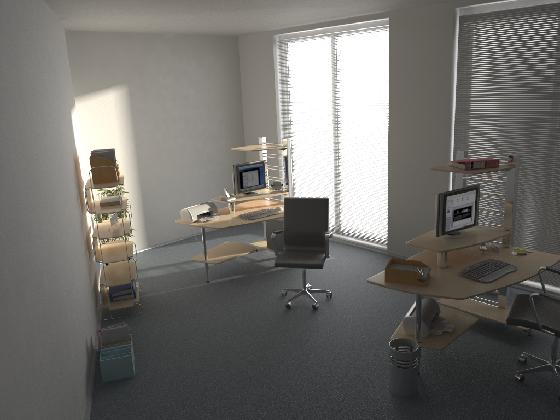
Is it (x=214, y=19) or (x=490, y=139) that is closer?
(x=490, y=139)

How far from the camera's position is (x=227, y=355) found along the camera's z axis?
165 inches

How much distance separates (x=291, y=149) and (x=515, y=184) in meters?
3.75

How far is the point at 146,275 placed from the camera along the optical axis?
6.09m

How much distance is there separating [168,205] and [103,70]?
2067mm

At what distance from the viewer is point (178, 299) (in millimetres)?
5347

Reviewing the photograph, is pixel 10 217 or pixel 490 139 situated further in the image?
pixel 490 139

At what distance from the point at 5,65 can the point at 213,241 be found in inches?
198

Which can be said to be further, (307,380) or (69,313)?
(307,380)

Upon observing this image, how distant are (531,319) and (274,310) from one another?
94.8 inches

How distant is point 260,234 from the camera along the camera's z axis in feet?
24.7

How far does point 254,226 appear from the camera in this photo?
7.96 meters

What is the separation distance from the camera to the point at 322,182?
7060mm

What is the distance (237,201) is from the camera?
5903 mm

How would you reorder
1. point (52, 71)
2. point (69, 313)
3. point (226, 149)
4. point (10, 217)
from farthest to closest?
point (226, 149) > point (52, 71) > point (69, 313) > point (10, 217)

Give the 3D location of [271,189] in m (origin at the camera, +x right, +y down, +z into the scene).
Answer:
(-0.11, -0.27, 6.45)

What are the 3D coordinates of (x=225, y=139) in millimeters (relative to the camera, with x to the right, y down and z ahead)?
(-879, -1123, 7753)

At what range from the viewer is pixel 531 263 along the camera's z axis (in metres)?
3.96

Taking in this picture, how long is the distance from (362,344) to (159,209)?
13.1 ft

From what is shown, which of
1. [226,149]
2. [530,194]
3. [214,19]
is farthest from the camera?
[226,149]

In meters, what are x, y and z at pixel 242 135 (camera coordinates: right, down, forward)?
(-0.62, -1.22, 7.99)

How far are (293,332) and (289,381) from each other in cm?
78

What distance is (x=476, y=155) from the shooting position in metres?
5.32
